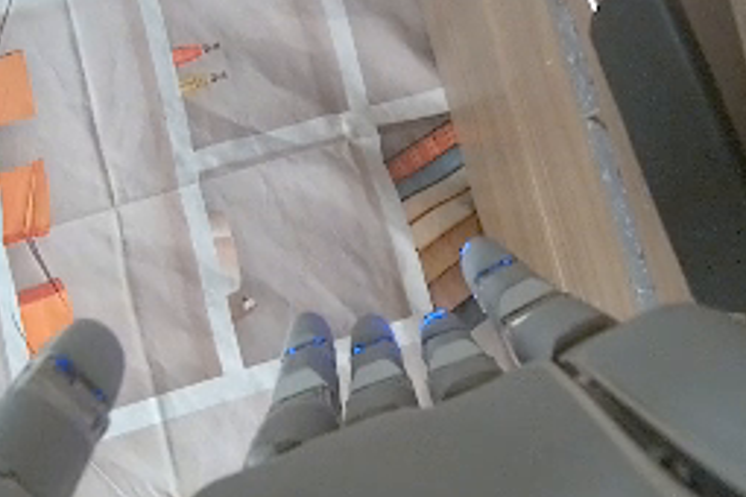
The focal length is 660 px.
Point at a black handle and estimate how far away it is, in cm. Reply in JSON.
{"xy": [691, 135], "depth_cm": 17.2}
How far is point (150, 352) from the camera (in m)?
0.501
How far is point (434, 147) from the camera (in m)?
0.534
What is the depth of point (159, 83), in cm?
54.3
